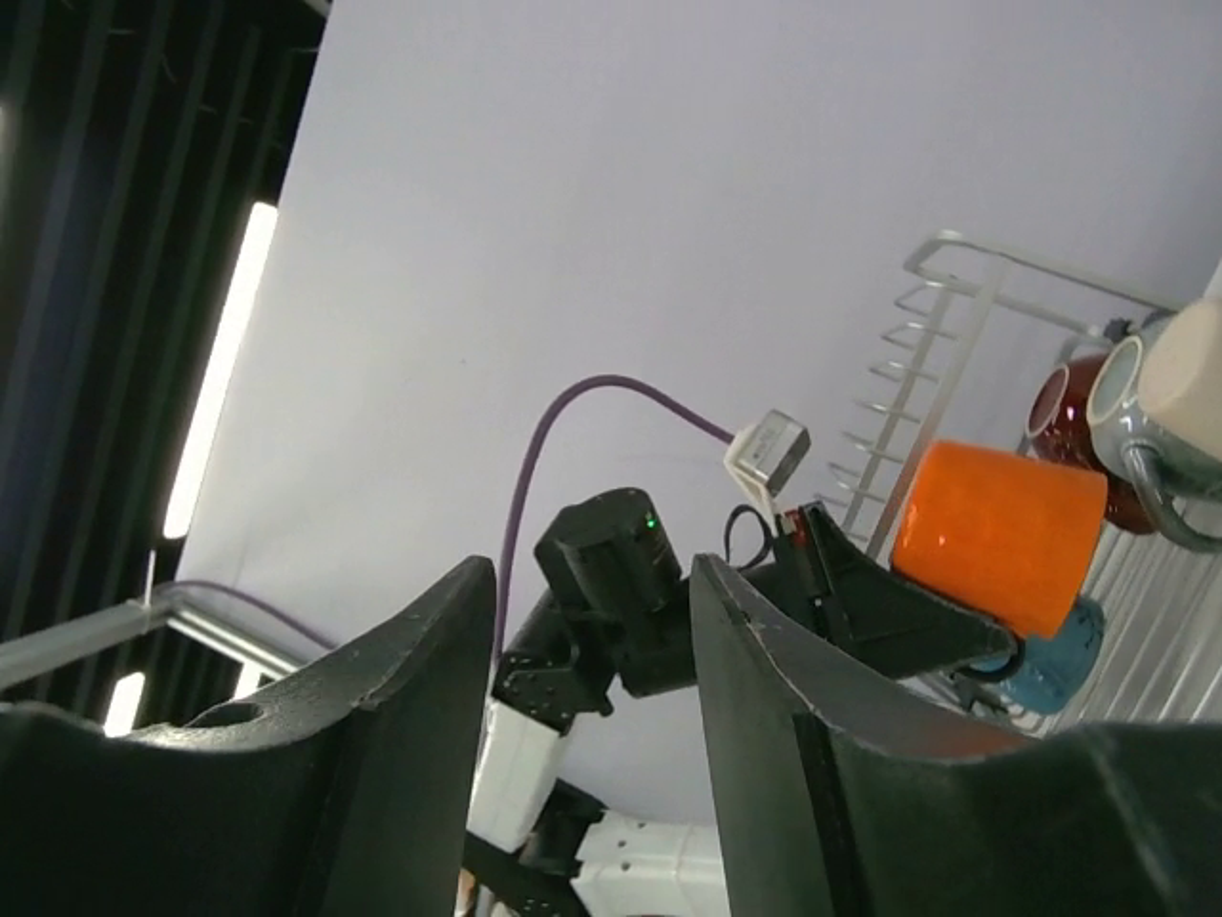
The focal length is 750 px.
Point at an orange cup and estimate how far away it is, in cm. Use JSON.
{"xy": [999, 530], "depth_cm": 35.5}
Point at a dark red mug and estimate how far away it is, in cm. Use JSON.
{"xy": [1058, 430], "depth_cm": 49.0}
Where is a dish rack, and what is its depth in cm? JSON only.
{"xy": [1142, 677], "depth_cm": 49.6}
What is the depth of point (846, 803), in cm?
5.6
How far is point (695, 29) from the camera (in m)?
0.75
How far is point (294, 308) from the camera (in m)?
0.89
